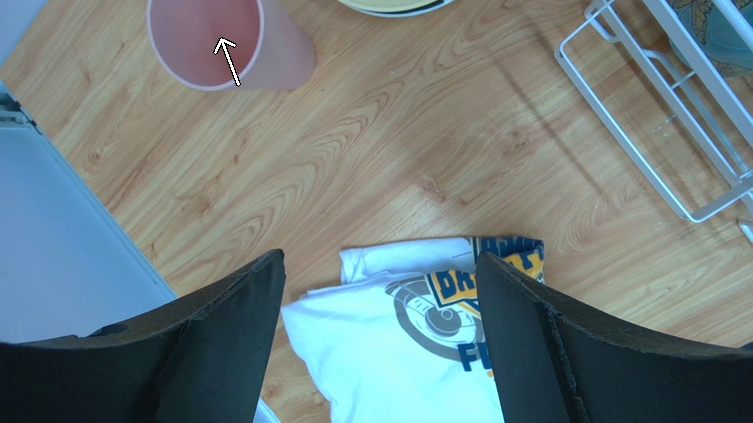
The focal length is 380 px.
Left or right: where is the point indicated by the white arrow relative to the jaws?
left

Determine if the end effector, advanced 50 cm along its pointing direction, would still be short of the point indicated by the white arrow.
no

